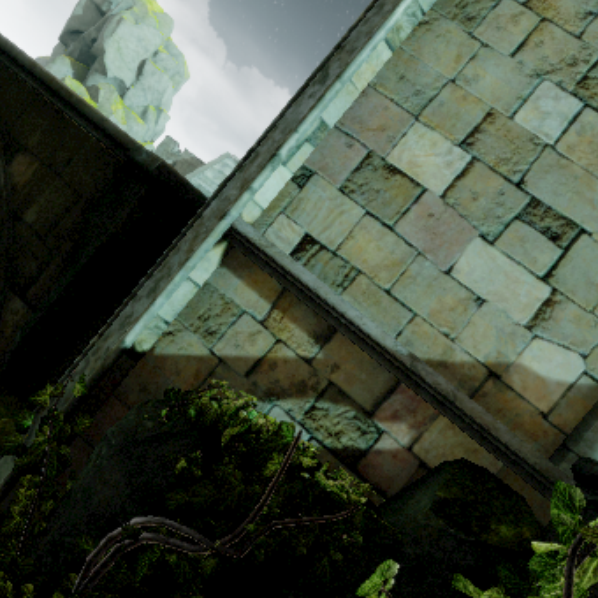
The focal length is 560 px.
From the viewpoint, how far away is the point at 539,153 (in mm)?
4940

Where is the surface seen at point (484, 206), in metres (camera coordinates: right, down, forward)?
(1.57, -0.78, 4.92)

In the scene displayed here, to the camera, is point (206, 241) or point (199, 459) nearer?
point (199, 459)

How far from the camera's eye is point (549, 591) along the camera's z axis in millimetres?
2589

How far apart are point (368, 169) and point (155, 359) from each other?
8.42 ft

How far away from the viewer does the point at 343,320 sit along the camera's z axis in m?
4.82

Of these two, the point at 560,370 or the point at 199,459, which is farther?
the point at 560,370

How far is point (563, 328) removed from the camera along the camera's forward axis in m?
4.68

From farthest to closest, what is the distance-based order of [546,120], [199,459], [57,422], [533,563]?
[546,120]
[57,422]
[199,459]
[533,563]

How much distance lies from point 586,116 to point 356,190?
2.01 metres

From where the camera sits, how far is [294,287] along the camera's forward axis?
4.97 m

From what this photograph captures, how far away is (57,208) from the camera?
8.12m

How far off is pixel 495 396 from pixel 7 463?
172 inches

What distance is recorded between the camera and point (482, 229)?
4.89 m

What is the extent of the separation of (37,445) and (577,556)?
383 centimetres

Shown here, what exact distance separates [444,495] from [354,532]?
2.47ft

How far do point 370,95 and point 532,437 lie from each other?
3.25 m

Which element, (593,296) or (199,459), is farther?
(593,296)

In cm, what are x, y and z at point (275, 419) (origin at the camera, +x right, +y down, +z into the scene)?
(-20, 95, 438)

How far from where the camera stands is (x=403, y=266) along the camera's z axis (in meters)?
4.92

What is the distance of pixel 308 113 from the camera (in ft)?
16.4

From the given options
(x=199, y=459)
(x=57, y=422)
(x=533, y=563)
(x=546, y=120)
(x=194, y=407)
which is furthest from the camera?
(x=546, y=120)

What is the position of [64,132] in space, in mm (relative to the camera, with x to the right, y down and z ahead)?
(-3531, -2482, 8314)
